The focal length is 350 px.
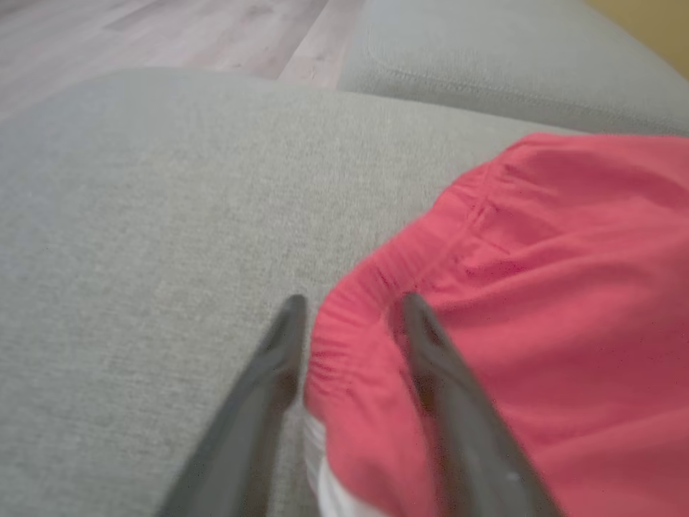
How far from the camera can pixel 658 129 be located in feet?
1.411

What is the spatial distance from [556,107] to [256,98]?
37.6cm

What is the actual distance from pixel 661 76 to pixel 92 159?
0.706m

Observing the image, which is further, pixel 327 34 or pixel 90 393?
pixel 327 34

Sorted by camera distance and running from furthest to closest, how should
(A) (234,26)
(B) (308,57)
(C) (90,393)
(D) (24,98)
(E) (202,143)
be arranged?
(A) (234,26)
(B) (308,57)
(D) (24,98)
(E) (202,143)
(C) (90,393)

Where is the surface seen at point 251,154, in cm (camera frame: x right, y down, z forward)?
(-5.3, -6.0, 20.4)

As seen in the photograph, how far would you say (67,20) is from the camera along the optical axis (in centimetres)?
134.1

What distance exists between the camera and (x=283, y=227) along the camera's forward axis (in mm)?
163

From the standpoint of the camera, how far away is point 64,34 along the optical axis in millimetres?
1241

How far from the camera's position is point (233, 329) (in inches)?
4.99

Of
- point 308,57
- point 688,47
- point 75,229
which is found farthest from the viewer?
point 308,57

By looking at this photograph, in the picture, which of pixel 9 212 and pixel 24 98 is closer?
pixel 9 212

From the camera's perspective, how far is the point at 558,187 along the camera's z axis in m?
0.146

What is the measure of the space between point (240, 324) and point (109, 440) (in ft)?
0.169

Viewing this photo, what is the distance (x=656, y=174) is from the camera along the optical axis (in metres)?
0.145

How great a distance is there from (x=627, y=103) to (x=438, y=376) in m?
0.541

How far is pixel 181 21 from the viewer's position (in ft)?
4.749

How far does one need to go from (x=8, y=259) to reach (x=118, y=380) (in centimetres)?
8.5

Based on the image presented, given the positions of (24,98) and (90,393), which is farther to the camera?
(24,98)

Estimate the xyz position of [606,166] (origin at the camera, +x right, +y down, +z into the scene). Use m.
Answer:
(0.110, -0.039, 0.144)

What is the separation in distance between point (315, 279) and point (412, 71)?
15.39 inches

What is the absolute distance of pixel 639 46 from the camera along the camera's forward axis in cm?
60.4

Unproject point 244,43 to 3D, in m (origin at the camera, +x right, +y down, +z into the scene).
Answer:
(-0.376, -0.810, 1.345)
